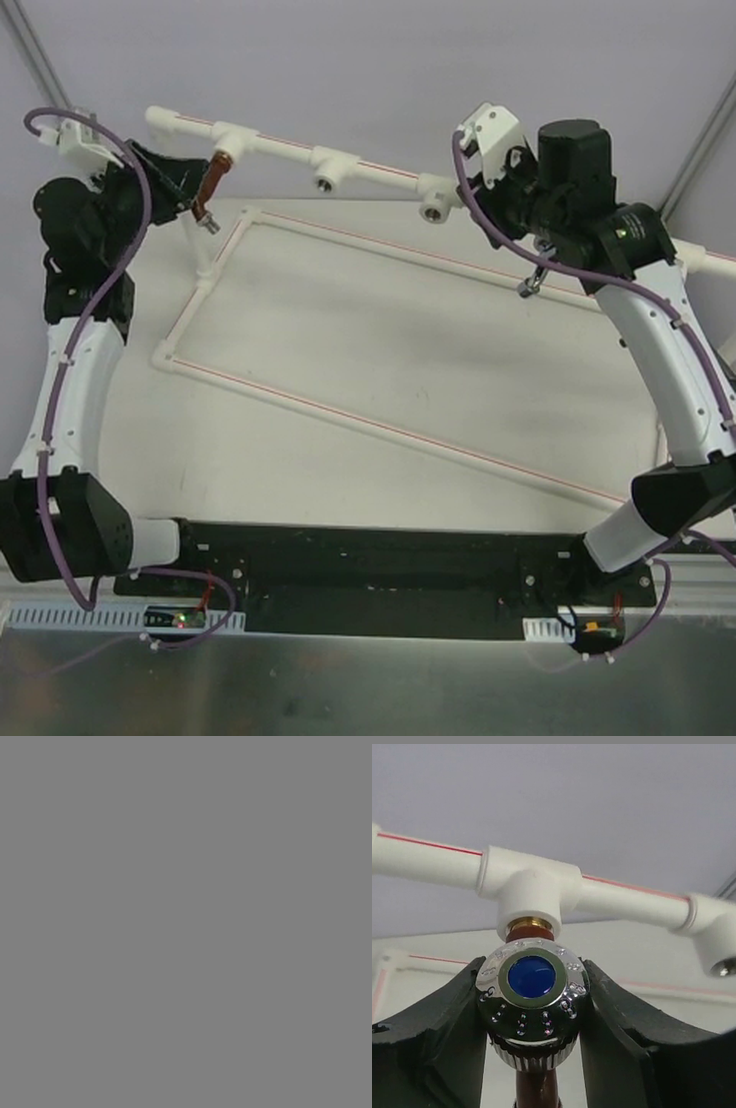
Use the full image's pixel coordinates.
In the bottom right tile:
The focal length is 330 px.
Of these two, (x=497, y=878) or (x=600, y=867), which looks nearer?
(x=497, y=878)

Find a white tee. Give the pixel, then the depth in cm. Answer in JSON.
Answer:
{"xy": [530, 890], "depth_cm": 18.8}

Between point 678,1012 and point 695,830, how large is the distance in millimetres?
383

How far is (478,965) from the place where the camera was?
0.423 feet

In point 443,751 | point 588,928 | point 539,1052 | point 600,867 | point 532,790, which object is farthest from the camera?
point 588,928

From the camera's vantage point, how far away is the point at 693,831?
26.74 inches

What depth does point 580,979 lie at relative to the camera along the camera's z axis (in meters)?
0.115

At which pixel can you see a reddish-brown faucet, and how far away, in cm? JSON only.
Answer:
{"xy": [532, 993], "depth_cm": 10.9}

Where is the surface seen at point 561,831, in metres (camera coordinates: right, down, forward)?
(0.013, -0.158, 0.551)

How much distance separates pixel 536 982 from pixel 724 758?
0.608 meters

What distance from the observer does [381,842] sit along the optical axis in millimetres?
168

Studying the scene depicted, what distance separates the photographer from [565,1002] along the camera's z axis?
0.108m

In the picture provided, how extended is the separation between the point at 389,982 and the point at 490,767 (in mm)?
369

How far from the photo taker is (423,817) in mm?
443

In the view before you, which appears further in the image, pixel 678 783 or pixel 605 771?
pixel 678 783

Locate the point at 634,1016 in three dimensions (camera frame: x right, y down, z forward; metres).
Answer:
(0.020, 0.023, 0.082)

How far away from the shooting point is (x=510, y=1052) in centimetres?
10.8

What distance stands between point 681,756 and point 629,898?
41.4 cm

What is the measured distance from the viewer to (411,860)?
0.175 m
